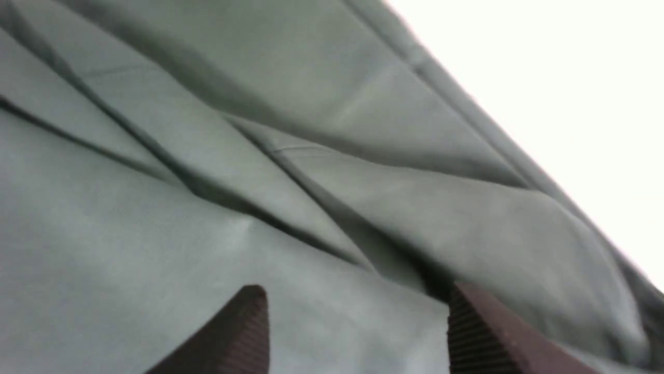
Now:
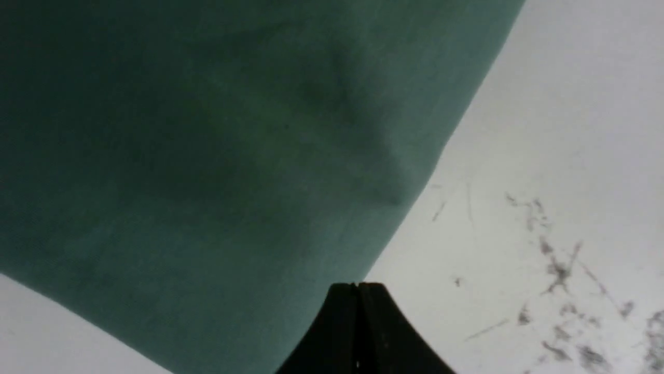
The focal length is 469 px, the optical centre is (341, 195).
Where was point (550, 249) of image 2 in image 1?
out of view
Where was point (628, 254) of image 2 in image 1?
out of view
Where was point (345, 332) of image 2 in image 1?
on the gripper
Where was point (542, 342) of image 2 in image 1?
out of view
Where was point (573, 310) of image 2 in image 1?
out of view
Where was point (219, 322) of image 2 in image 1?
out of view
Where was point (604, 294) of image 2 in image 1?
out of view
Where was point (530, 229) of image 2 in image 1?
out of view
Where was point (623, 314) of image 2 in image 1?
out of view
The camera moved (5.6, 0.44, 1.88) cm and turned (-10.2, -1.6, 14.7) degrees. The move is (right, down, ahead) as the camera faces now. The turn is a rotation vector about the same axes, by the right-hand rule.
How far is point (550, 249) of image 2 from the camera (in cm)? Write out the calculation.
In image 1: out of view, so can't triangulate
Depth by eye ≈ 17.2 cm
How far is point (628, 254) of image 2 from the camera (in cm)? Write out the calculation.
In image 1: out of view, so can't triangulate
Depth by eye ≈ 17.2 cm
